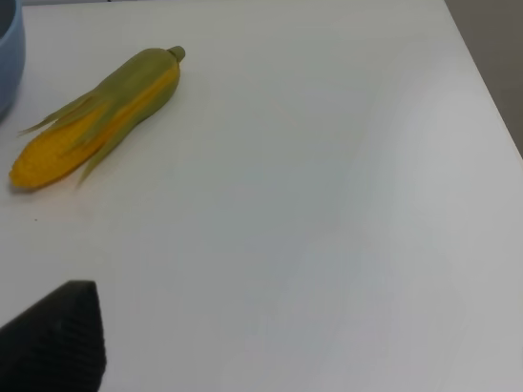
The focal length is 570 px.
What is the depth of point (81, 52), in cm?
61.3
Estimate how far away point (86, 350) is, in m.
0.111
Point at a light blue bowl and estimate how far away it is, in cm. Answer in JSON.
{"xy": [17, 43], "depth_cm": 47.3}
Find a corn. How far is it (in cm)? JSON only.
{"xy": [92, 124], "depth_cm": 48.3}
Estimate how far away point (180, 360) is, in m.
0.385
